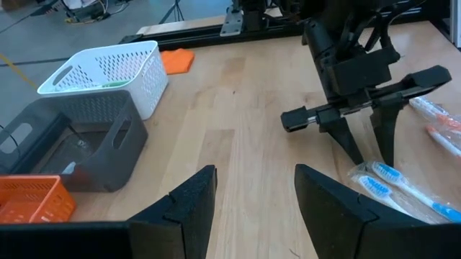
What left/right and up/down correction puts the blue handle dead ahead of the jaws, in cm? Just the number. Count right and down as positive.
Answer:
[20.5, 10.0]
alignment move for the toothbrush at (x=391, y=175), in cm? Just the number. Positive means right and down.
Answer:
[17.2, 8.3]
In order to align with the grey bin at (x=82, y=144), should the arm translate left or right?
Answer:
left
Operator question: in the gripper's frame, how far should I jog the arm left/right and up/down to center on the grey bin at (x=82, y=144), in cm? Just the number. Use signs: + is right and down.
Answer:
[-28.2, 10.9]
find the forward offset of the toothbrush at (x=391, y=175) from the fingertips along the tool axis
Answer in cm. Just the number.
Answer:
13.6
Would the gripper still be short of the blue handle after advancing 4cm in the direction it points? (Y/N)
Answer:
Y.
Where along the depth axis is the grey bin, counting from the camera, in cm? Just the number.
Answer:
41.7
